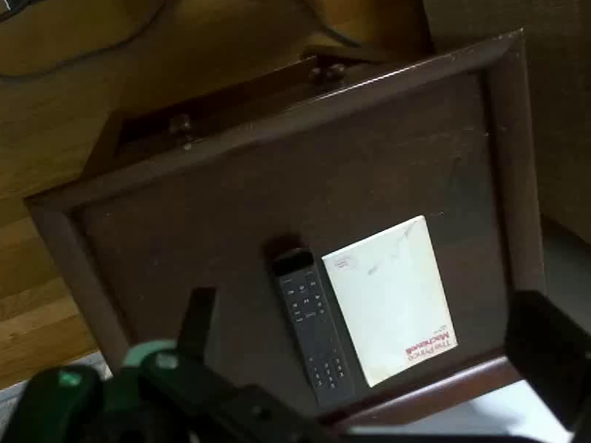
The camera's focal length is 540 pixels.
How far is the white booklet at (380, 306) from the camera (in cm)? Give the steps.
Physical span ≈ 12.2 cm
Edges: (345, 319), (441, 284)
Span in the image = √((441 - 345)² + (319 - 284)²) = 102 px
Distance = focal length · physical span / span in the image = 540 · 12.2 / 102 = 64.6 cm
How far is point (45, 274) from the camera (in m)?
1.247
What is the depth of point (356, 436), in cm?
9.2
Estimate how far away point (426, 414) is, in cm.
69.3
